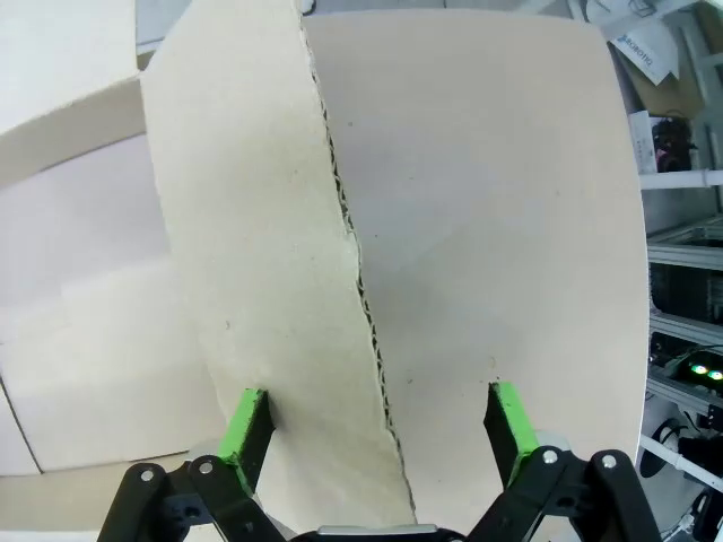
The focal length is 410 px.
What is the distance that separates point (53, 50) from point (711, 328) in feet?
5.29

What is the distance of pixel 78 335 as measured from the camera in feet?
0.84

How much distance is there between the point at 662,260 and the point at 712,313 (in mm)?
645

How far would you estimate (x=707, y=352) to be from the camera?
1.43 metres

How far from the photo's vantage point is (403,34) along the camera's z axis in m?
0.28

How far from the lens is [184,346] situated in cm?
27.7

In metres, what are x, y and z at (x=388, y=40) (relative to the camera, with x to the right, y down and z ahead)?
(0.020, -0.190, 0.282)

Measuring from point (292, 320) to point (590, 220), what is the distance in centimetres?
33.5

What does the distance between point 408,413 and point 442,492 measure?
0.10m

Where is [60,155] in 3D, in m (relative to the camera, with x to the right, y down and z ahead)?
(-0.216, -0.090, 0.224)

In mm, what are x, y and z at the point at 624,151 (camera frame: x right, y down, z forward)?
(270, -133, 345)

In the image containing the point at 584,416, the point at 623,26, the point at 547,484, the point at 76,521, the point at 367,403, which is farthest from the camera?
the point at 623,26

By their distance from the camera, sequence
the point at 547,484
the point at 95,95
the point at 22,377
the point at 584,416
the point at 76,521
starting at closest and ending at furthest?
the point at 547,484
the point at 95,95
the point at 76,521
the point at 22,377
the point at 584,416

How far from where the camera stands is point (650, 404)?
1.50 metres

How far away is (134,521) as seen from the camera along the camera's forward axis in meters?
0.07

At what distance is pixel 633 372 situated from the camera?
1.271ft

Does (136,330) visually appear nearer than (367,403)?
No

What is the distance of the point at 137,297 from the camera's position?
0.27 m

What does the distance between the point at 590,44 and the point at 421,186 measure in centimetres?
25.5

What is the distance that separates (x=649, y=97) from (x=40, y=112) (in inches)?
71.38

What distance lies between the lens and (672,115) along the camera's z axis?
1.25 metres

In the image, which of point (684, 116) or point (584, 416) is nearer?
point (584, 416)

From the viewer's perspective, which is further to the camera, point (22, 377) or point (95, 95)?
point (22, 377)
